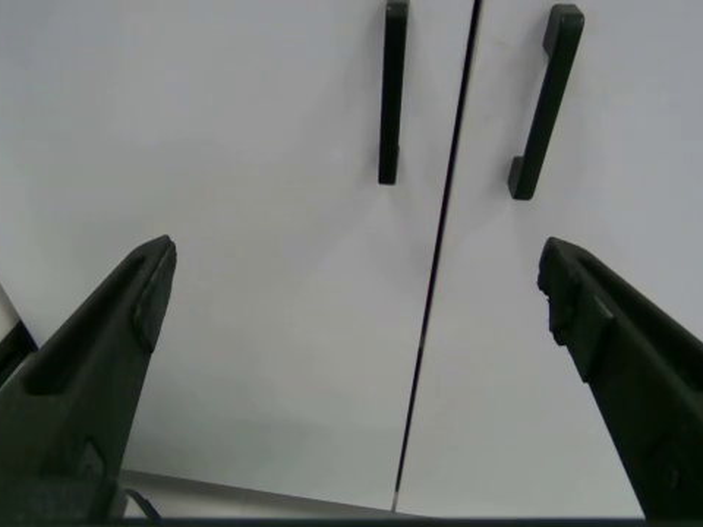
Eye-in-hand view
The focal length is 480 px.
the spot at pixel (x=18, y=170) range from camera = 36 cm
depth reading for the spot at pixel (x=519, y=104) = 28 cm
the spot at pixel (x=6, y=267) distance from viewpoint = 42 cm
